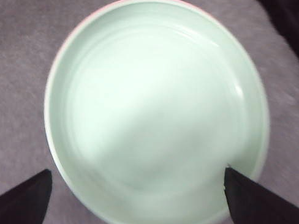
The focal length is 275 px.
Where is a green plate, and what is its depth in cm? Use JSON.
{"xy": [157, 115], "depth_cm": 26.2}
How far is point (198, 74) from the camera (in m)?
0.276
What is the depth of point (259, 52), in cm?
31.4
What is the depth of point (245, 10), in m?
0.314
